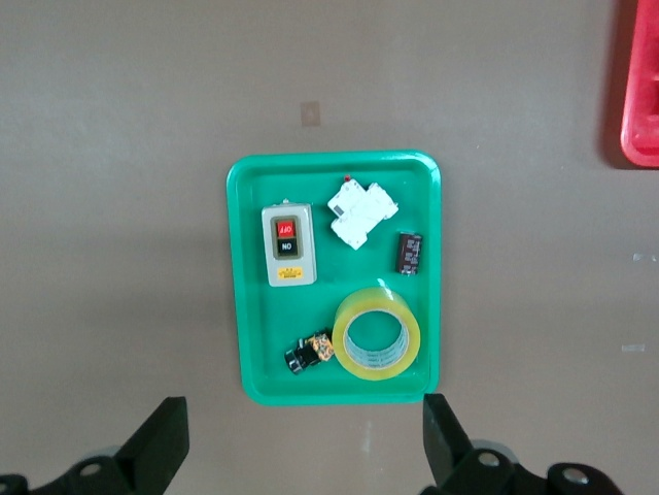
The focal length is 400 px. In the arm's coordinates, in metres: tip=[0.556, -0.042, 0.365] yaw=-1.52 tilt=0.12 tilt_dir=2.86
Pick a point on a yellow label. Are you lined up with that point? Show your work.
Yellow label: at (293, 272)
Spot straight below the gripper: (335, 243)
Gap right in the image ~ -0.048 m
Gap up in the image ~ -0.027 m
Image right, in the arm's axes = (cos(yaw), sin(yaw)) = (cos(-1.52), sin(-1.52)) = (0.051, -0.999)
Image up, in the arm's axes = (-sin(yaw), cos(yaw)) = (0.999, 0.051)
Move = gap right * image right + gap up * image up = -0.048 * (0.051, -0.999) + (-0.027) * (0.999, 0.051) = (-0.029, 0.047) m
Goal = tip + move = (0.556, -0.042) + (-0.029, 0.047) = (0.527, 0.005) m
Length of the move = sqrt((-0.029)**2 + 0.047**2) = 0.055 m
Lined up (within 0.02 m)? 0.055 >= 0.02, so no
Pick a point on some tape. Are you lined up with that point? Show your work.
Tape: at (369, 365)
Spot straight below the gripper: (335, 243)
Gap right in the image ~ 0.042 m
Gap up in the image ~ -0.153 m
Image right, in the arm's axes = (cos(yaw), sin(yaw)) = (cos(-1.52), sin(-1.52)) = (0.051, -0.999)
Image up, in the arm's axes = (-sin(yaw), cos(yaw)) = (0.999, 0.051)
Move = gap right * image right + gap up * image up = 0.042 * (0.051, -0.999) + (-0.153) * (0.999, 0.051) = (-0.151, -0.050) m
Goal = tip + move = (0.556, -0.042) + (-0.151, -0.050) = (0.405, -0.092) m
Length of the move = sqrt((-0.151)**2 + (-0.050)**2) = 0.159 m
Lined up (within 0.02 m)? 0.159 >= 0.02, so no
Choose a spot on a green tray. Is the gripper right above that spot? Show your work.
Green tray: at (273, 315)
Spot straight below the gripper: (335, 243)
Gap right in the image ~ -0.087 m
Gap up in the image ~ -0.099 m
Image right, in the arm's axes = (cos(yaw), sin(yaw)) = (cos(-1.52), sin(-1.52)) = (0.051, -0.999)
Image up, in the arm's axes = (-sin(yaw), cos(yaw)) = (0.999, 0.051)
Move = gap right * image right + gap up * image up = -0.087 * (0.051, -0.999) + (-0.099) * (0.999, 0.051) = (-0.103, 0.082) m
Goal = tip + move = (0.556, -0.042) + (-0.103, 0.082) = (0.453, 0.040) m
Length of the move = sqrt((-0.103)**2 + 0.082**2) = 0.132 m
Lined up (within 0.02 m)? 0.132 >= 0.02, so no
